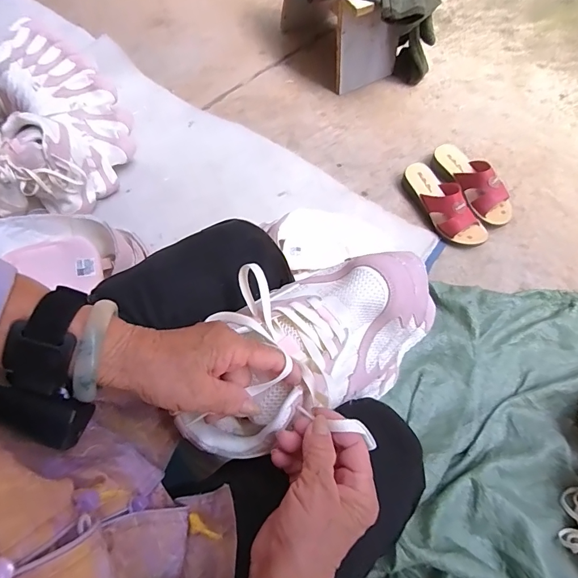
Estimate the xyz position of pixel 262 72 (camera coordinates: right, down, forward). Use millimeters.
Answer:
(-71, -577, 1070)

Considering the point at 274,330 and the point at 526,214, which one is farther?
the point at 526,214

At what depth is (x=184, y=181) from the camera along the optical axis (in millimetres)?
930

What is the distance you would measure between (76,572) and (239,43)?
4.030ft

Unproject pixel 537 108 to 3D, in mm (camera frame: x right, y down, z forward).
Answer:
(660, -480, 1068)

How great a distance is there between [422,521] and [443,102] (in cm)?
97.5

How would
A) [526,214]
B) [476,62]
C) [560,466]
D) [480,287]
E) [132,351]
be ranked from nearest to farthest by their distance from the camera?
1. [132,351]
2. [560,466]
3. [480,287]
4. [526,214]
5. [476,62]

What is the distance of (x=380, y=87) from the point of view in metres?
1.05

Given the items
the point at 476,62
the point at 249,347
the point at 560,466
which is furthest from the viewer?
the point at 476,62

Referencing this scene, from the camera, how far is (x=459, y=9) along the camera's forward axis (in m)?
1.23

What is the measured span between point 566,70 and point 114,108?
1.22 meters

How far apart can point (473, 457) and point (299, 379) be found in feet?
1.75

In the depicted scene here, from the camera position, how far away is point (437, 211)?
84.9cm

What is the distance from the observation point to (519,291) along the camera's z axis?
84.4cm

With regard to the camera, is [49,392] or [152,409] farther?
[152,409]

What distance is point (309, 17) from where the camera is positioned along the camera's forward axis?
107.3cm

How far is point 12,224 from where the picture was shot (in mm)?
534

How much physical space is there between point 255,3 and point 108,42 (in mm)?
453

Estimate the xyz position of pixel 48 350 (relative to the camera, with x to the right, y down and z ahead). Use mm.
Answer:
(-142, 36, 234)

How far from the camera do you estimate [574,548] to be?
0.61m

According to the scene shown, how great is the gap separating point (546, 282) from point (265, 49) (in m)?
0.93

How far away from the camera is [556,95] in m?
1.09

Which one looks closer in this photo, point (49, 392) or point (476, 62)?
point (49, 392)
